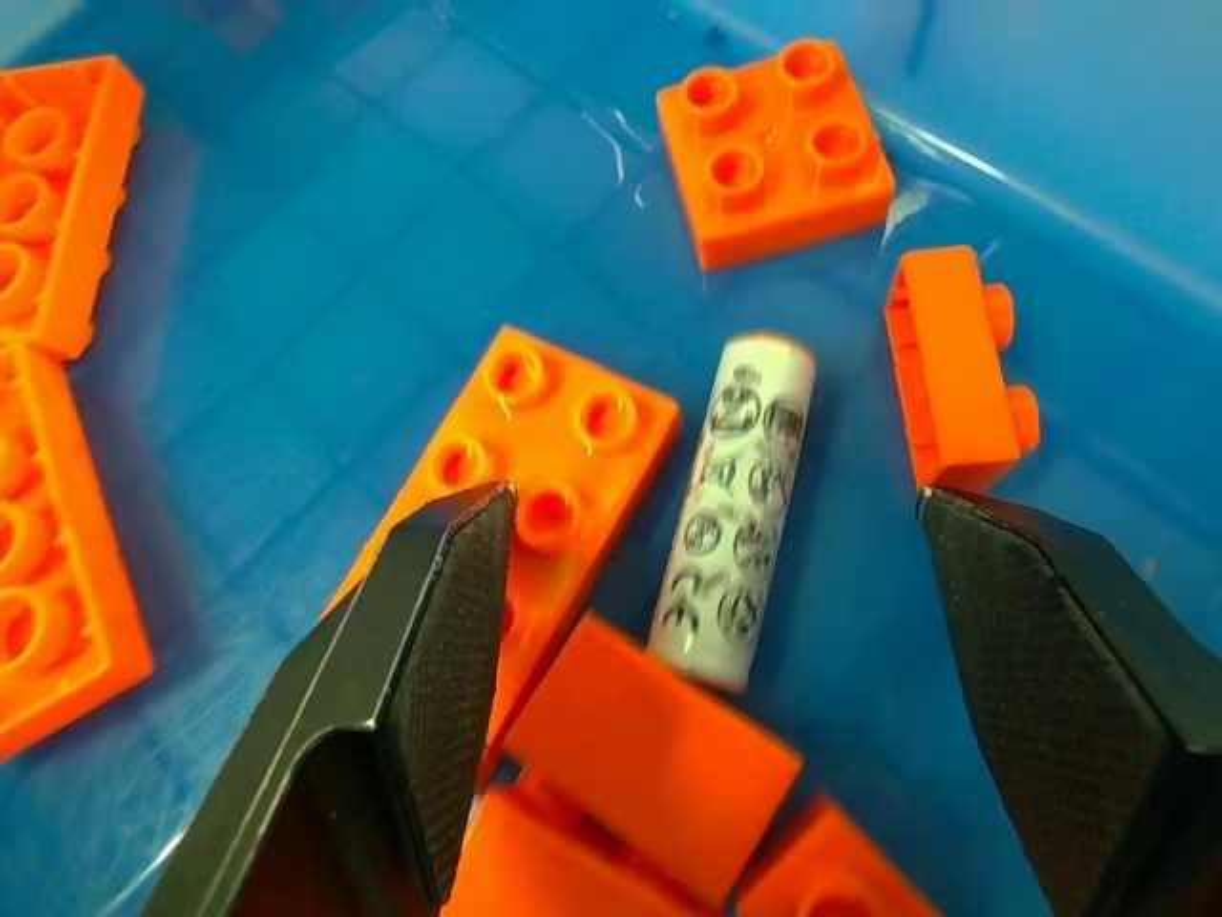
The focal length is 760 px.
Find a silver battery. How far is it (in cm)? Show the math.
Location: (737, 511)
Opposite edges: (694, 677), (775, 337)
Apparent span = √((775 − 694)² + (677 − 337)²) = 350 px
Real span ≈ 4.8 cm
Depth = focal length × real span ÷ apparent span = 760 × 4.8 ÷ 350 = 10.4 cm
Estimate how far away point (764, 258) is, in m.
0.125
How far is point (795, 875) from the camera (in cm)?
8.7
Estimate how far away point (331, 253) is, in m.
0.140
